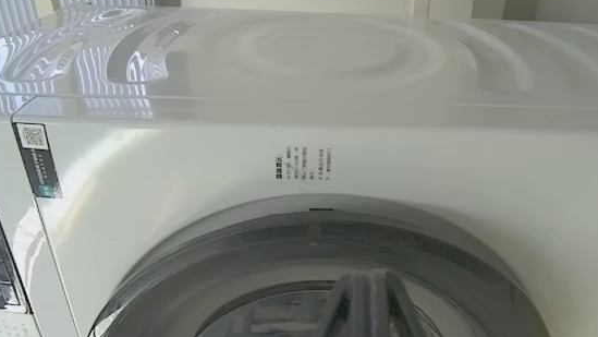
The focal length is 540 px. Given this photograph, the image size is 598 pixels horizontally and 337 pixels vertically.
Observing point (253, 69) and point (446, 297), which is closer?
point (446, 297)

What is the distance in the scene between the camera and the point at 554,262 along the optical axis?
439mm

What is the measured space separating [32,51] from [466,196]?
43.3cm

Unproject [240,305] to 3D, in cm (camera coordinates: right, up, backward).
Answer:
(-4.8, -11.9, -45.9)

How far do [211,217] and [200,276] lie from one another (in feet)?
0.153

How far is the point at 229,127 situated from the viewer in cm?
40.1

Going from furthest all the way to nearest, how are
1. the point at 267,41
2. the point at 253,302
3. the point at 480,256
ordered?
the point at 267,41, the point at 253,302, the point at 480,256

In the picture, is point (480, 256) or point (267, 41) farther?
point (267, 41)

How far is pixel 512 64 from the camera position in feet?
1.670

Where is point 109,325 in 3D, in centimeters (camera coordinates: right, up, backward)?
(-15.1, -12.8, -43.9)

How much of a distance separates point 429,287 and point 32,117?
326 millimetres

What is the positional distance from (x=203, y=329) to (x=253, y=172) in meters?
0.160

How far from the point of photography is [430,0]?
3.515ft

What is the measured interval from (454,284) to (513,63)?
0.243m

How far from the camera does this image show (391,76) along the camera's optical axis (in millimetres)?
481

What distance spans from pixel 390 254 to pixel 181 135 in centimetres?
17.8

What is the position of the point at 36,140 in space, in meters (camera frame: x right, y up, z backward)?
(-0.192, 0.020, -0.415)

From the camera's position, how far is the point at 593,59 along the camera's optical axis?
0.527 meters

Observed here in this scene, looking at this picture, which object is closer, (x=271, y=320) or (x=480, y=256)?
(x=480, y=256)

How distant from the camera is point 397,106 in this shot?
0.422 m

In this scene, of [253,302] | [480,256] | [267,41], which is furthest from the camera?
[267,41]

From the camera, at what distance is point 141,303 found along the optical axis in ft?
1.408

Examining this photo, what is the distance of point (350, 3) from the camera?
110.7cm
